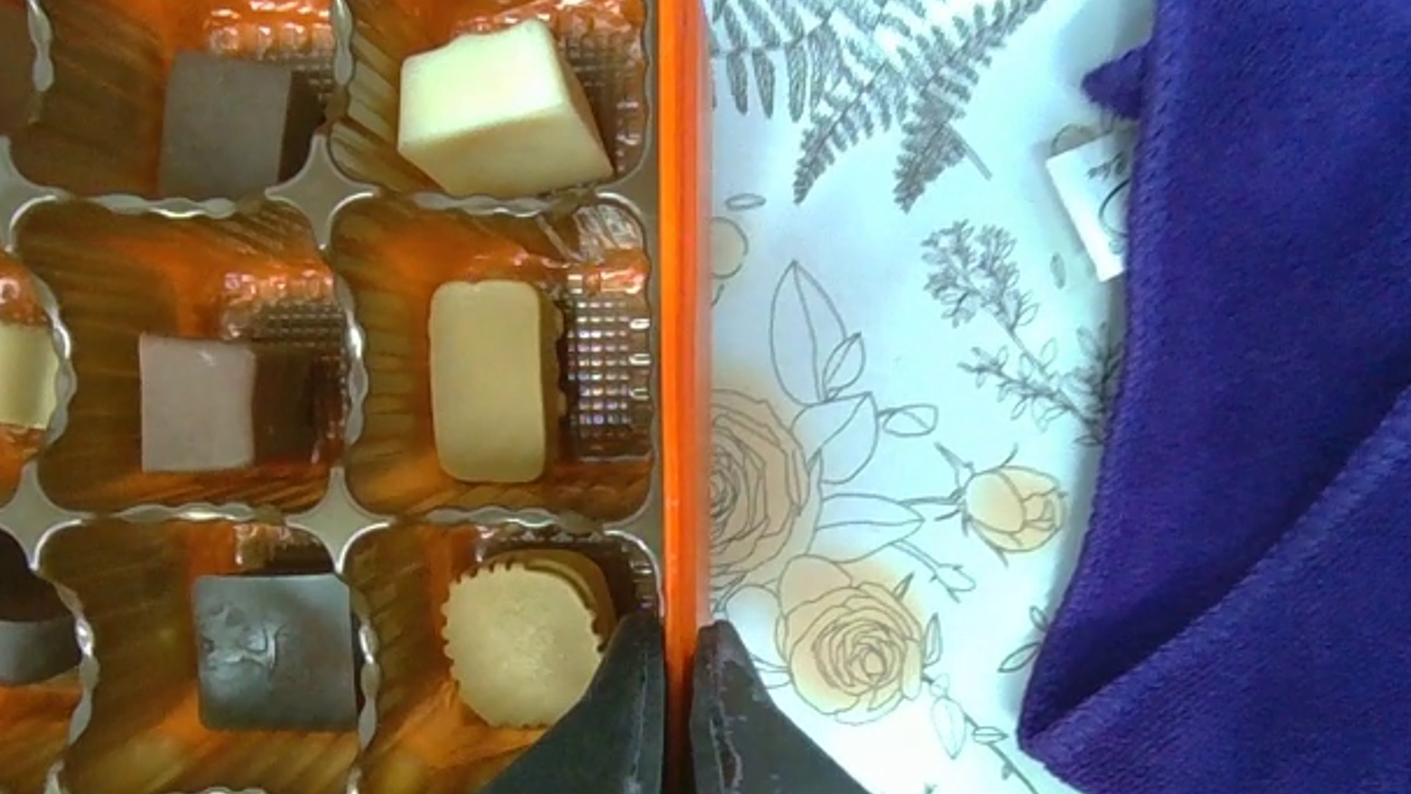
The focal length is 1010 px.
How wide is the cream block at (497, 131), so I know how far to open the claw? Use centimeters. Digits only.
2.8
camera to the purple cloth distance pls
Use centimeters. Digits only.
16.2
